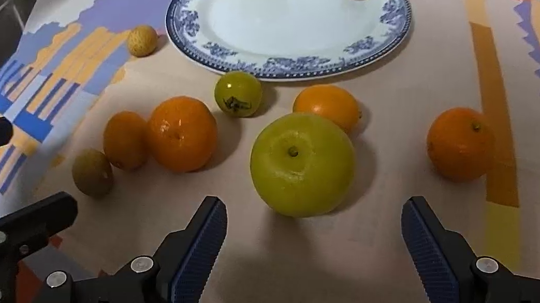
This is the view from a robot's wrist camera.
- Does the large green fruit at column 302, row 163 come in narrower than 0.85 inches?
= no
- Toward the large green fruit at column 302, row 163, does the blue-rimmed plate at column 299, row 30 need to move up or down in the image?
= down
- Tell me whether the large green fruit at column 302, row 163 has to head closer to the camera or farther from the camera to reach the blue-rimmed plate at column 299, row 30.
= farther
